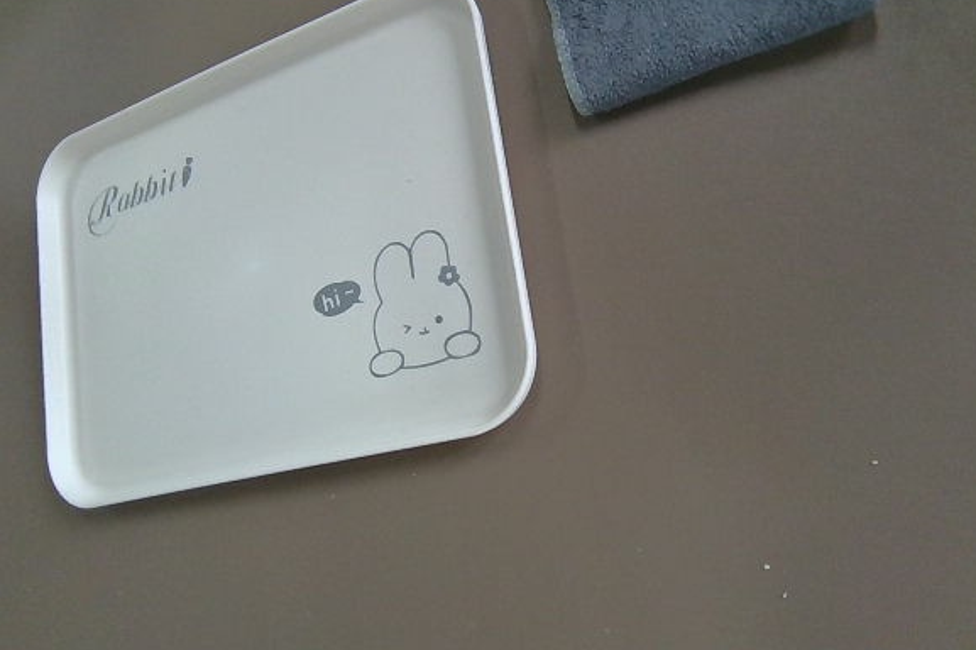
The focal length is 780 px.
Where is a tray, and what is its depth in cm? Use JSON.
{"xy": [281, 271], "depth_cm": 40.5}
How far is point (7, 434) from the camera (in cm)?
48.7
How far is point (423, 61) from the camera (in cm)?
38.1
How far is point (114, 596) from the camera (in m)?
0.432
